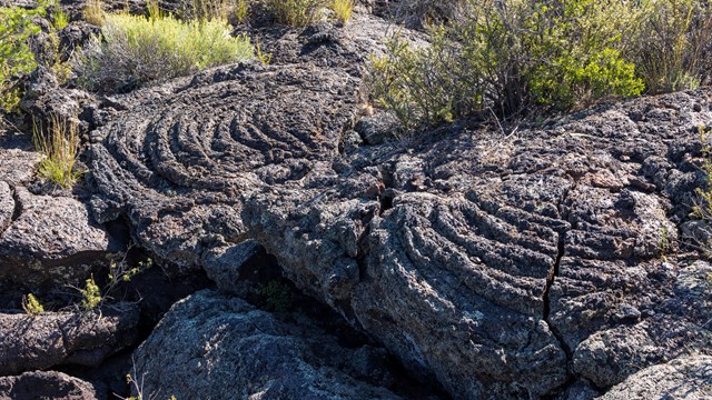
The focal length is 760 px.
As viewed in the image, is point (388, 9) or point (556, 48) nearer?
point (556, 48)

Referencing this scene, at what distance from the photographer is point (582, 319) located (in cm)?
360

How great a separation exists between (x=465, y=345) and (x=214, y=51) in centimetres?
458

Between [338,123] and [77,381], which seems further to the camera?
[338,123]

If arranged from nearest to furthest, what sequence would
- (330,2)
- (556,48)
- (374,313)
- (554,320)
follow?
(554,320) < (374,313) < (556,48) < (330,2)

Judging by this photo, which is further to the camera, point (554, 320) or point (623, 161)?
point (623, 161)

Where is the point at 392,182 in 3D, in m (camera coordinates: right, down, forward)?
(0.23, -0.11, 4.78)

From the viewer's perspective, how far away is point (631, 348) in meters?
3.42

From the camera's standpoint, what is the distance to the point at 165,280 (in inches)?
213

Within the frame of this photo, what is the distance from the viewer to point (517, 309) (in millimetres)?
3734

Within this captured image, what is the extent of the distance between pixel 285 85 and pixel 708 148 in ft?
11.2

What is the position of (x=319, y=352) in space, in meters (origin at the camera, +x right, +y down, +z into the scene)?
(-0.21, 0.87, 4.34)

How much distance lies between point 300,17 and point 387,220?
425 centimetres

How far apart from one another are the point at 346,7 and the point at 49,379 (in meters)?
4.92

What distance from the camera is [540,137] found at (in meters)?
4.70

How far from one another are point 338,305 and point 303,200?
0.72 m

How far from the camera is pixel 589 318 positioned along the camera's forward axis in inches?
142

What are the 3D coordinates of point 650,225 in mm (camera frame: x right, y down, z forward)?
(1505, 128, 3895)

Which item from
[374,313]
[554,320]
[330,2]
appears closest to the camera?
[554,320]

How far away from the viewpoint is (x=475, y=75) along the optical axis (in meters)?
5.25

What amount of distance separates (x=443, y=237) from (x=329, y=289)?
72 centimetres

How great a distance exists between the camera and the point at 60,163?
5.81m

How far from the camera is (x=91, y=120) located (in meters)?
6.45
